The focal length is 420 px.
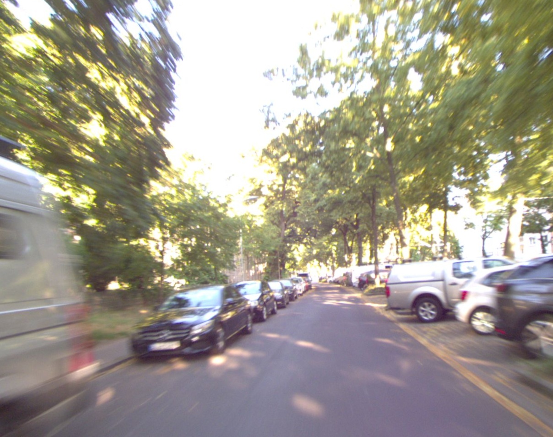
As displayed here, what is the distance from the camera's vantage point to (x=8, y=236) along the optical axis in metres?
3.40

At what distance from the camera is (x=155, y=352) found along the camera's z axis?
7.87 meters

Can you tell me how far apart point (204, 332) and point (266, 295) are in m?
6.91

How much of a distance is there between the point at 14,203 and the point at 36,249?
387 millimetres

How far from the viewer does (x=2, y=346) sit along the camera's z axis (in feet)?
9.88

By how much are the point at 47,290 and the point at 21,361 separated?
0.65 m

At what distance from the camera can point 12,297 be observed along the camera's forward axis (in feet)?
10.7

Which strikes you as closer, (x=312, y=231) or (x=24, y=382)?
(x=24, y=382)

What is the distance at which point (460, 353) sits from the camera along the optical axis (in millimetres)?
7345

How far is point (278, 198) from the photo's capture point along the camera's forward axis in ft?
143

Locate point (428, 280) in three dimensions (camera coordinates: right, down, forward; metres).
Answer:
(4.41, 1.76, 11.33)

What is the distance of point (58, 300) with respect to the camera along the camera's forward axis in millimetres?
3730

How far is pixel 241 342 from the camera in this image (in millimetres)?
10594

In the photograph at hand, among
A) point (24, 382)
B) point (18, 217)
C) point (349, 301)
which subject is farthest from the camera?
point (349, 301)

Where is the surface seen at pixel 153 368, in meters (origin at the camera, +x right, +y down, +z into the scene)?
(-2.41, 3.03, 8.41)

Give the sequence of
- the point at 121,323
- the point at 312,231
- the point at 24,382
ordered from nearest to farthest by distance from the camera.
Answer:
the point at 24,382, the point at 121,323, the point at 312,231

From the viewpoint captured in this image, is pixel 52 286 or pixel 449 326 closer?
pixel 52 286

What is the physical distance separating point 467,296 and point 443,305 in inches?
99.3

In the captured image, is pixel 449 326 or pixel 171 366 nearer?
pixel 171 366

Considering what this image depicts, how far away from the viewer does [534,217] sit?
4082 cm

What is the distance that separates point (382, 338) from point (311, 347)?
1.91 m

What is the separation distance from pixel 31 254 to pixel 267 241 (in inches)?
1160

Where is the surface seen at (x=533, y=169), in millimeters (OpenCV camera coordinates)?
(5280, -990, 8107)
